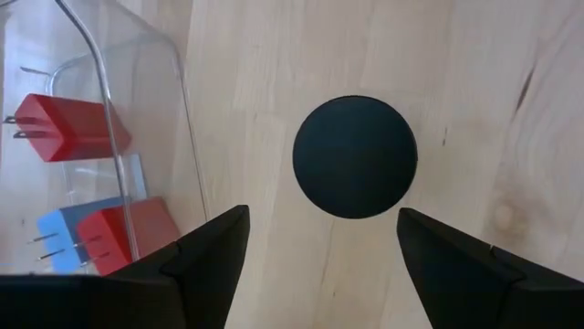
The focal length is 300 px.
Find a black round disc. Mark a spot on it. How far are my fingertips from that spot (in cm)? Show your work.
Where the fingertips would meet: pixel (322, 219), depth ≈ 11.0 cm
Black round disc: pixel (356, 152), depth ≈ 11.0 cm
Forward = object depth − fingertip depth = 11.0 − 11.0 = 0.0 cm
Right of the fingertips ≈ 1.3 cm
Down from the fingertips ≈ -2.5 cm
Straight-line distance = √(forward² + right² + down²) = √(0.0² + 1.3² + (-2.5)²) = 2.8 cm
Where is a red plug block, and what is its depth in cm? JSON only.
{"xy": [61, 123], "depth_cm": 20.8}
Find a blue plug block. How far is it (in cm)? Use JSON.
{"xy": [57, 223], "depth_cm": 20.8}
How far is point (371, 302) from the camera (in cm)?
21.3
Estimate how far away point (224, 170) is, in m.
0.236
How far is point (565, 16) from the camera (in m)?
0.170
